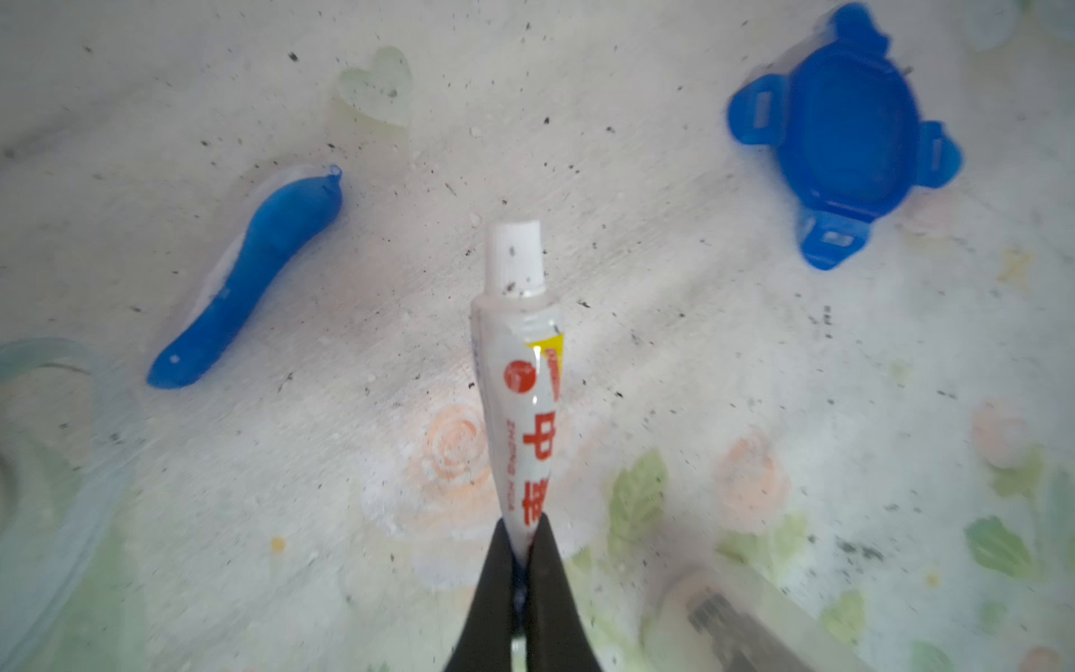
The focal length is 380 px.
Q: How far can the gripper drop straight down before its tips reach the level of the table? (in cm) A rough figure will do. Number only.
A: 9
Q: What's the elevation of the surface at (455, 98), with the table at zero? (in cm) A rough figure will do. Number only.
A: 0
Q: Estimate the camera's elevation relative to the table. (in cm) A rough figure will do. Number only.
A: 18
